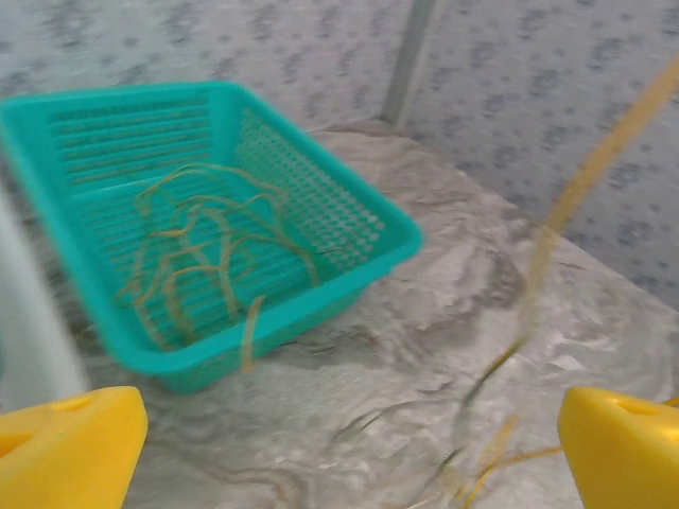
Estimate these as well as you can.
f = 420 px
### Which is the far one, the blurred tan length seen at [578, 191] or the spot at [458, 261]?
I'd go with the blurred tan length seen at [578, 191].

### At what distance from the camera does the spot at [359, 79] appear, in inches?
Close to 28.9in.

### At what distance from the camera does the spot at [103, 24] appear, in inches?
The spot at [103, 24] sits about 16.6in away.

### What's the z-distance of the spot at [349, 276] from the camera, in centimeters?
The spot at [349, 276] sits about 31.3cm away.

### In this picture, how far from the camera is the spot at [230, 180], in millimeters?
Roughly 534mm from the viewpoint.

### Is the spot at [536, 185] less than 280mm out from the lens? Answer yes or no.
No.

